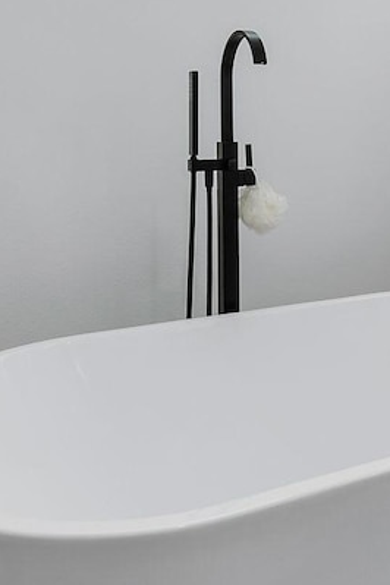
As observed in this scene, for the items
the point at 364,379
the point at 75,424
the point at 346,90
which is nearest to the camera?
the point at 75,424

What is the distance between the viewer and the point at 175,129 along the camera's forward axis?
2059 millimetres

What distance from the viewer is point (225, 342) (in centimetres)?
178

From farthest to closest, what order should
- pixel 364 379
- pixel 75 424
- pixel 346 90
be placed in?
pixel 346 90 → pixel 364 379 → pixel 75 424

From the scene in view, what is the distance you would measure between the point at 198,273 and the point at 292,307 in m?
0.37

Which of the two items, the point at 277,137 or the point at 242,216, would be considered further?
the point at 277,137

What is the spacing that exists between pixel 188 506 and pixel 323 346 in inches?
18.8

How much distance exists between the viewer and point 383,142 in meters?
2.37

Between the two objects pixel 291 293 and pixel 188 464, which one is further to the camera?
pixel 291 293

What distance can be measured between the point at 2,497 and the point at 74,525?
511 mm

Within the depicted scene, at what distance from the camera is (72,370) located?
163cm

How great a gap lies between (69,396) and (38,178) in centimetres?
62

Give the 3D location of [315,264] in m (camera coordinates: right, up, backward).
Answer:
(0.38, 0.09, -2.33)

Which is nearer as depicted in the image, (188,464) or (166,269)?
(188,464)

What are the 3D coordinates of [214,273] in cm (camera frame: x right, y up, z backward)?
(6, 6, -219)

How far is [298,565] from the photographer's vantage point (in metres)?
0.99

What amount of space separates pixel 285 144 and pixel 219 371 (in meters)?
0.79

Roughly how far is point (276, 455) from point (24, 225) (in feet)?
2.76

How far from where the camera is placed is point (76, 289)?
2.05 meters

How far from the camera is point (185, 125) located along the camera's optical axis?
81.4 inches

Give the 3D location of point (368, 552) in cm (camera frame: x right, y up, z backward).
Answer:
(23, -33, -103)

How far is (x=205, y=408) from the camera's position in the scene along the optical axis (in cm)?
177

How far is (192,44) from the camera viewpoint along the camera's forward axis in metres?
2.04
